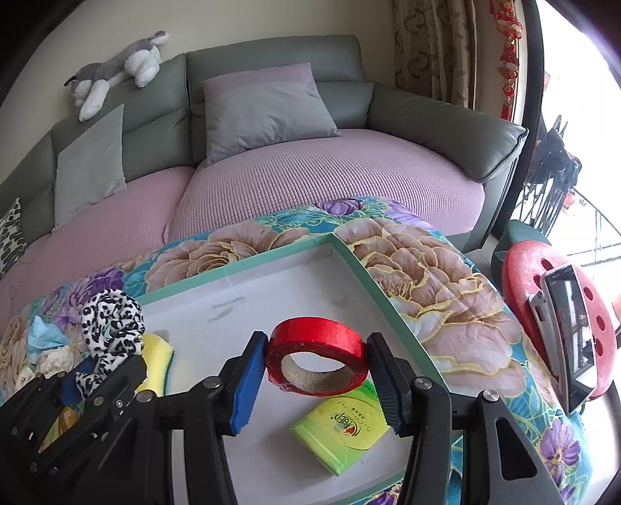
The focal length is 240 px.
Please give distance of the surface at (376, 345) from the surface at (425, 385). approx. 3.3 centimetres
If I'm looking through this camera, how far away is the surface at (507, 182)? approx. 54.4 centimetres
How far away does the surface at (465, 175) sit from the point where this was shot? approx. 51.8 centimetres
